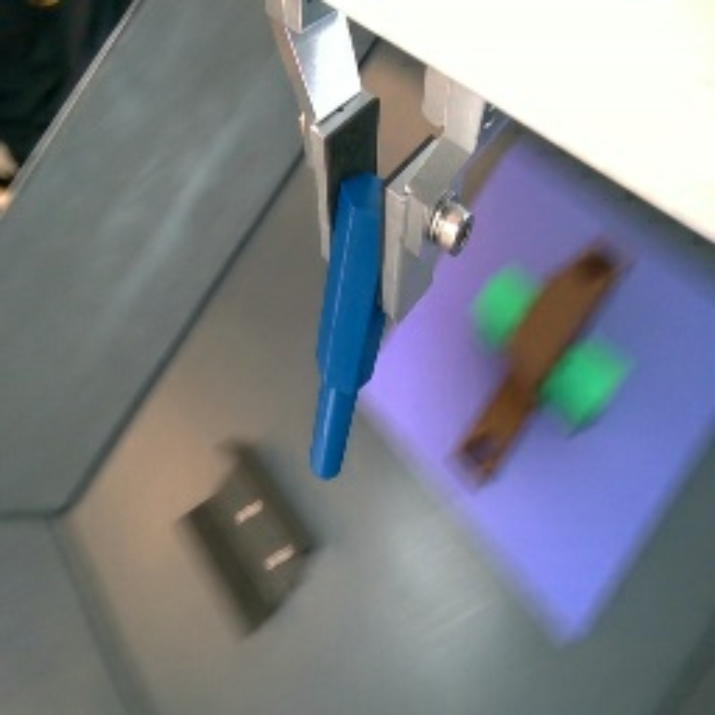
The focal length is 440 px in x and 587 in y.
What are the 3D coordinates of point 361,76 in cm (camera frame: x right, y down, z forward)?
(1.5, -26.5, 54.7)

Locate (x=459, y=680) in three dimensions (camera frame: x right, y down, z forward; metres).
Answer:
(0.097, 0.214, 0.382)

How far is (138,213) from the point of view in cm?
50.6

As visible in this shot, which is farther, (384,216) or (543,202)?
(543,202)

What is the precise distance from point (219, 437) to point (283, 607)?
16.0cm

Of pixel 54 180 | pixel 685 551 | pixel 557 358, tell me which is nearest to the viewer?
pixel 557 358

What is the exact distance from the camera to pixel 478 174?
47.1cm

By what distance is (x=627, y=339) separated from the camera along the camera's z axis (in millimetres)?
348

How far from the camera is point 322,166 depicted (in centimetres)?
13.3

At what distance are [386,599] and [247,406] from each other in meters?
0.219

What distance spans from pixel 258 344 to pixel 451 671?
1.059ft

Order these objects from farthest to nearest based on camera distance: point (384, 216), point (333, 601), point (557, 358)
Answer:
point (333, 601) → point (557, 358) → point (384, 216)

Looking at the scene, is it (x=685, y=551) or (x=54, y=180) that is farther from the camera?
(x=54, y=180)

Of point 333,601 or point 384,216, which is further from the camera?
point 333,601

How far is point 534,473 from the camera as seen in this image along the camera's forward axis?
13.72 inches

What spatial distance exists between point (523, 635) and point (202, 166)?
50.0 centimetres

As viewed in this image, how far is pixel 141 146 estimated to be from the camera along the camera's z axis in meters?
0.496

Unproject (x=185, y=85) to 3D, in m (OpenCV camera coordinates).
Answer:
(-0.189, -0.235, 0.498)

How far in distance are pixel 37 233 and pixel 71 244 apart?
0.109ft

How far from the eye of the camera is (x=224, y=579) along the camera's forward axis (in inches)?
17.11

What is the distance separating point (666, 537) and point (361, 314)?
0.355 metres

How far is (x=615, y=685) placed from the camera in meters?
0.349

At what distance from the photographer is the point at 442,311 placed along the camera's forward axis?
0.399 meters
